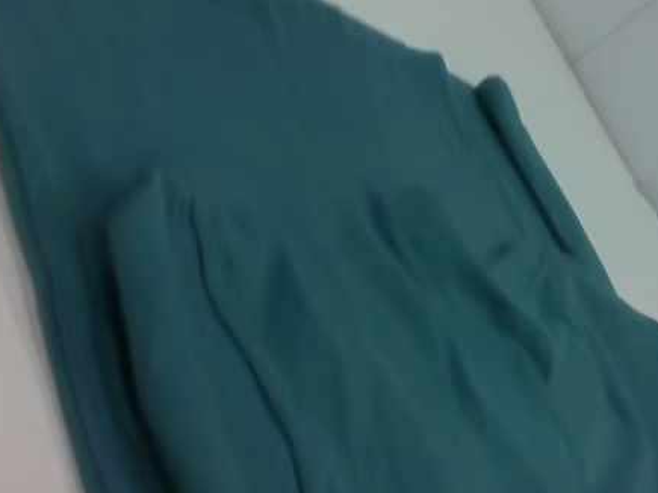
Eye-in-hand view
How far is the surface at [304, 5] from me, looking through this camera in cm? Return JSON.
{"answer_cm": 49.8}
How much farther away does the surface at [214, 62] sit than the surface at [77, 43] in cm? Return JSON.
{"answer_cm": 6.9}
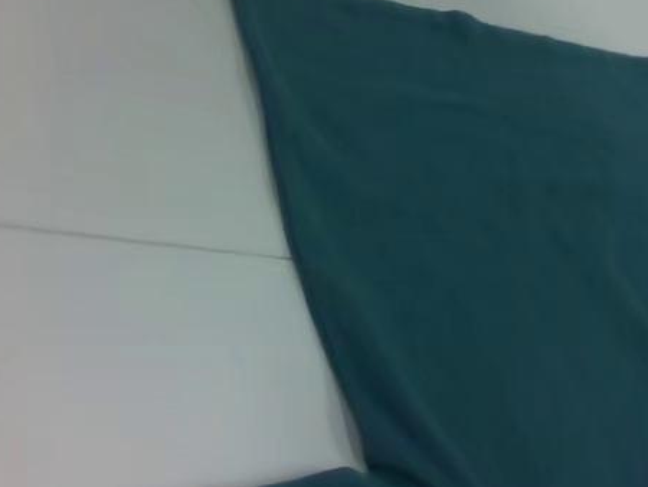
How far is the surface at [496, 456] from me, looking through this camera in cm? Return JSON.
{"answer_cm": 32.9}
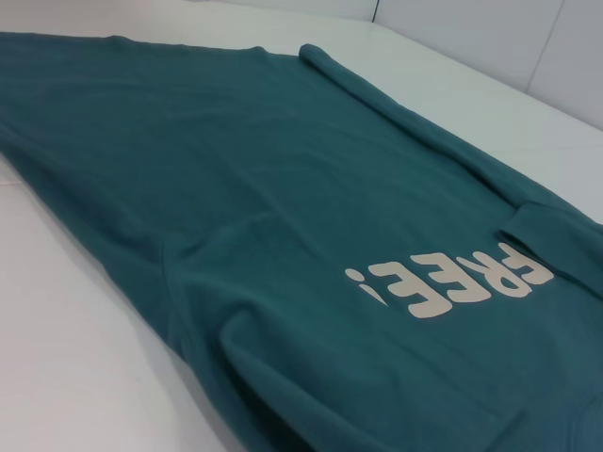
How far is the surface at [25, 257] from me, looking through this camera in cm? Return JSON.
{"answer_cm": 30.9}
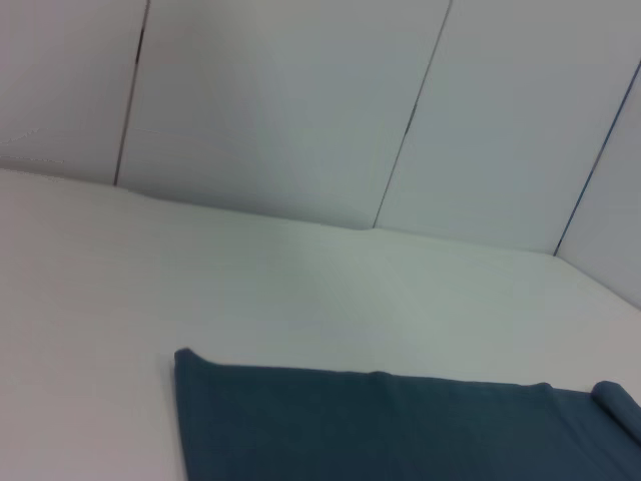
How far is the surface at [589, 214] from me, looking through this camera in cm? Return JSON.
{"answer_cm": 107.2}
